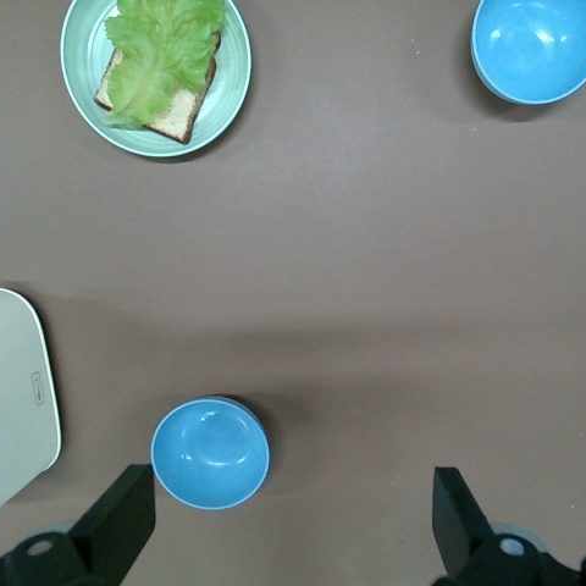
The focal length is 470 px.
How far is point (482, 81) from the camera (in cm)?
48.4
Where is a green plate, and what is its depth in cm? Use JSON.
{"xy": [84, 48], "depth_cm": 50.0}
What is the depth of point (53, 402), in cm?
56.6
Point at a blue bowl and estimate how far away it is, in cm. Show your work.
Pixel: (209, 444)
Opposite edges: (192, 400), (228, 507)
Size in the image = √((228 − 192)² + (507 − 400)²) = 113 px
Actual size ≈ 13.3 cm
Distance from the camera = focal length × actual size ÷ size in the image = 470 × 13.3 ÷ 113 = 55.3 cm
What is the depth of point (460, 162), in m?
0.54
